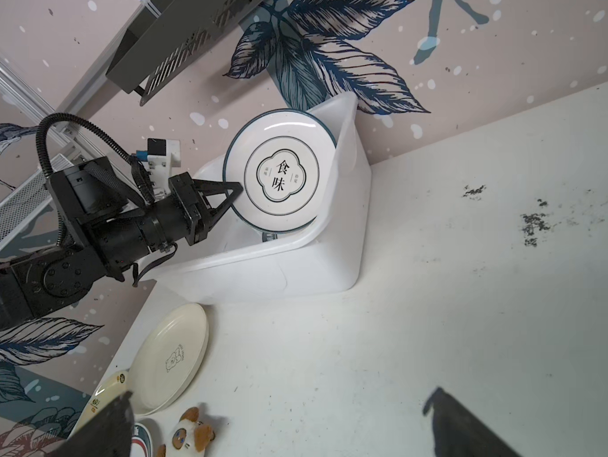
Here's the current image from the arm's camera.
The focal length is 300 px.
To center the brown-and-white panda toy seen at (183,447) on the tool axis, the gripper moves 13 centimeters left and 31 centimeters down.
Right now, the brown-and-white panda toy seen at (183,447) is 38 centimeters from the gripper tips.
